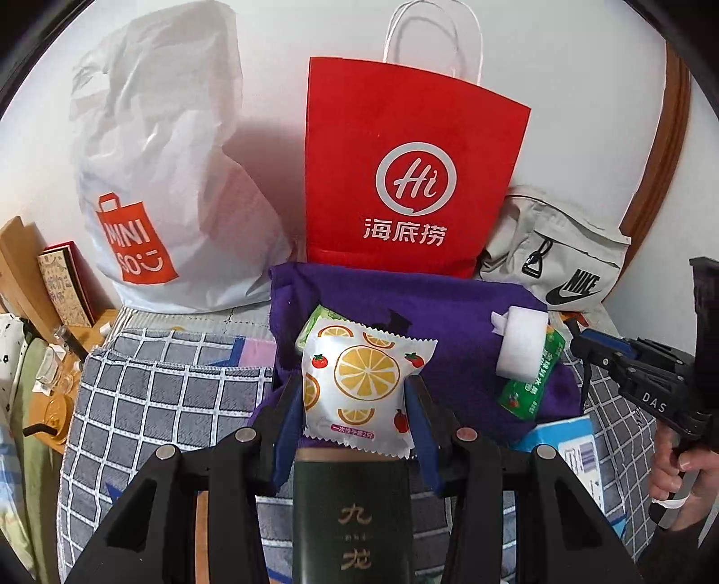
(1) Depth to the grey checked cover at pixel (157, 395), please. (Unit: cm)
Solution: 22.5 centimetres
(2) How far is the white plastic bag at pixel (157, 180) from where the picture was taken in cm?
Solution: 15.1 centimetres
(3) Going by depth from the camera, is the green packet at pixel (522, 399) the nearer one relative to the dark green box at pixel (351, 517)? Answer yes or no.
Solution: no
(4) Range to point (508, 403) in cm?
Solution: 26.4 centimetres
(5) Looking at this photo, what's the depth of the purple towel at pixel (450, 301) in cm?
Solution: 35.2 centimetres
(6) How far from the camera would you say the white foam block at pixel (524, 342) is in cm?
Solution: 26.0 centimetres
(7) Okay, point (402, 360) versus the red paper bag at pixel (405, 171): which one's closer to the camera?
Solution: point (402, 360)
